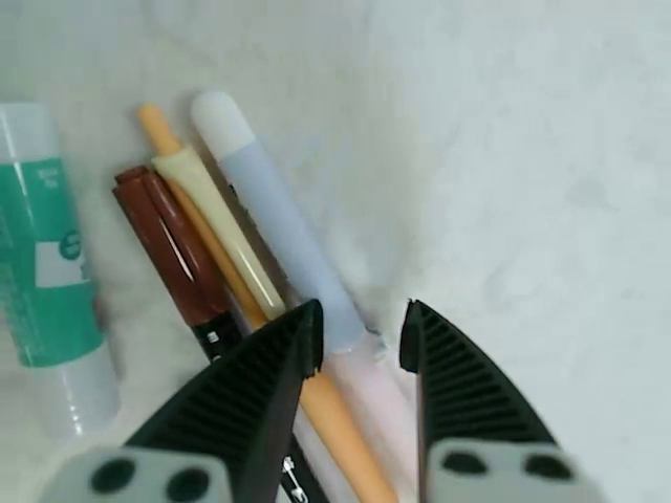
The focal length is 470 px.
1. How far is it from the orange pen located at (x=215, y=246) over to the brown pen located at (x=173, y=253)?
10 mm
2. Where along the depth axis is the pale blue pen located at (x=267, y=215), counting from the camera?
123 mm
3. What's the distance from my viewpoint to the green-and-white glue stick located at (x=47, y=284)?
113 mm
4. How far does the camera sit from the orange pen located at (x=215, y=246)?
122 mm
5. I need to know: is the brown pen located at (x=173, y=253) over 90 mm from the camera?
yes
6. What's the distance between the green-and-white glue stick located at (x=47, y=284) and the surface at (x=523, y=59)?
128 mm
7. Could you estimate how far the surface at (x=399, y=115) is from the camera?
120 mm
